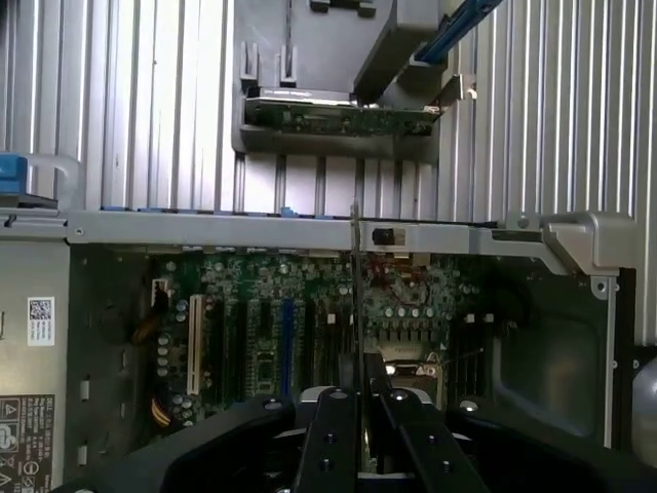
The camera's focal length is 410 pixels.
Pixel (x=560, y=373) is 11.7 centimeters above the table.
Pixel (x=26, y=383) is 16.5 centimeters above the table.
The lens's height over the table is 39.5 centimeters.
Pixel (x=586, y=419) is 14.9 centimeters above the table.
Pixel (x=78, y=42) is 0.0 centimeters above the table.
